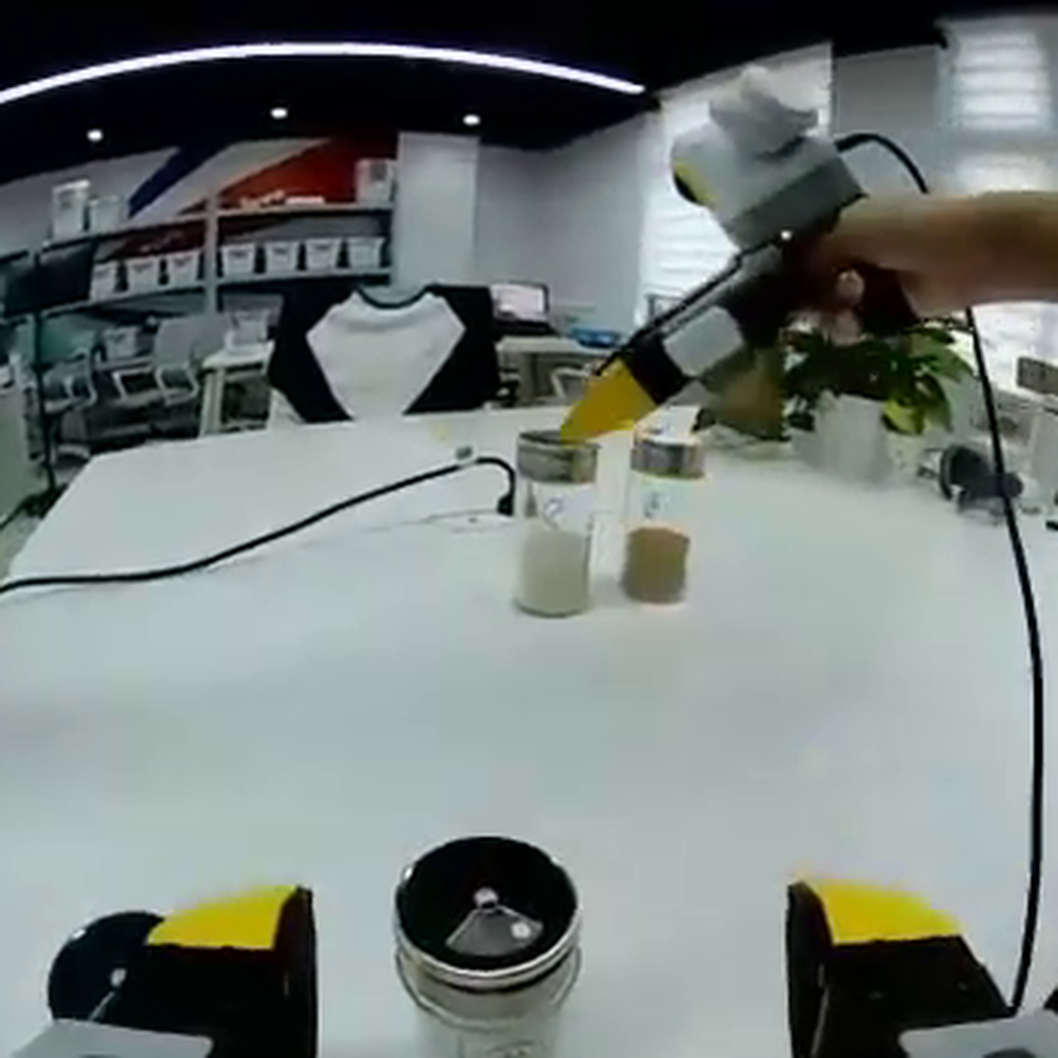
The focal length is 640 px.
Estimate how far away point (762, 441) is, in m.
1.116
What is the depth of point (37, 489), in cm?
293.4
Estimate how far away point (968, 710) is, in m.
0.364
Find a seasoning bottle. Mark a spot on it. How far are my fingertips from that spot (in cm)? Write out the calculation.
Where the fingertips would meet: pixel (545, 857), depth: about 12.4 cm
Seasoning bottle: pixel (559, 468), depth: about 40.6 cm
Forward = object depth - fingertip depth = 40.6 - 12.4 = 28.2 cm
Right of the fingertips: about 0.4 cm
Down from the fingertips: about -14.3 cm
Distance = sqrt(forward^2 + right^2 + down^2) = sqrt(28.2^2 + 0.4^2 + (-14.3)^2) = 31.6 cm
